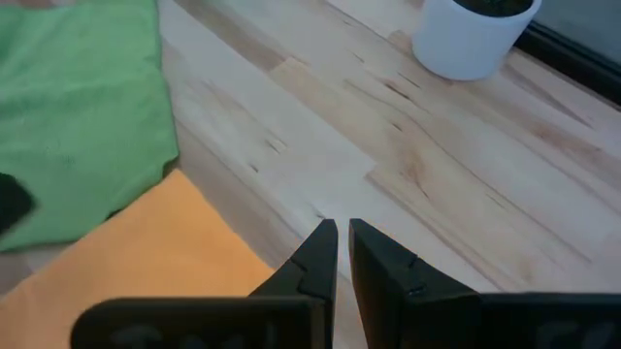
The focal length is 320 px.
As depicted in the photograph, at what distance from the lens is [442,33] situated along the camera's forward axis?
0.982ft

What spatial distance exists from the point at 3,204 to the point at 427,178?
0.281 metres

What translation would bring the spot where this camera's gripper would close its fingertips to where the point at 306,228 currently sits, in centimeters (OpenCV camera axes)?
(-1.5, 2.5, 15.3)

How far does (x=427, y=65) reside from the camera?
1.100 ft

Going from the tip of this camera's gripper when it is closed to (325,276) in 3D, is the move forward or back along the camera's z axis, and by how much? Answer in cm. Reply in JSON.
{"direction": "back", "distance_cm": 4.4}

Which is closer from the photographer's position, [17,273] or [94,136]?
[17,273]

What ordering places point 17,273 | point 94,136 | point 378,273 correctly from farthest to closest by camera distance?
1. point 94,136
2. point 17,273
3. point 378,273

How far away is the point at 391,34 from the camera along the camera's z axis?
1.182 feet

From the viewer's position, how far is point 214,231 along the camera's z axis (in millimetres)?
257

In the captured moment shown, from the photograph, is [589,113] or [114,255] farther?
[589,113]

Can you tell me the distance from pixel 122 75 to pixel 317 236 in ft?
1.079

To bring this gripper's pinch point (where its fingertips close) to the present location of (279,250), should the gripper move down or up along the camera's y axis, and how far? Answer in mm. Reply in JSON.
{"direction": "down", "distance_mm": 41}

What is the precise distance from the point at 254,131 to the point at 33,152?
199 millimetres

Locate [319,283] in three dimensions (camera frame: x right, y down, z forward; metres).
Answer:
(0.002, 0.021, 0.062)

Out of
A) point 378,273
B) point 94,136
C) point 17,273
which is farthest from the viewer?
point 94,136

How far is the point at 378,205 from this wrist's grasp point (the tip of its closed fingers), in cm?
17.0

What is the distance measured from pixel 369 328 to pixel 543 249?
25.2 cm

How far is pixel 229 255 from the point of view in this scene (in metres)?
0.249

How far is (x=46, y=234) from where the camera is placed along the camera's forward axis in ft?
0.823

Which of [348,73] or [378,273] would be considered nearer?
[378,273]

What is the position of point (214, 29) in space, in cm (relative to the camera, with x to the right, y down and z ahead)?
(-11.1, -16.8, 35.9)

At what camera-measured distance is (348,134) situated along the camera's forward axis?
0.302 metres

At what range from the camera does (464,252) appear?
257 millimetres

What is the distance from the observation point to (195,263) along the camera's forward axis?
24.6 centimetres

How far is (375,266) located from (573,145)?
0.334m

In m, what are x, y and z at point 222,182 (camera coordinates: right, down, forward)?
(-0.079, 0.006, 0.279)

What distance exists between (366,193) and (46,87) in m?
0.332
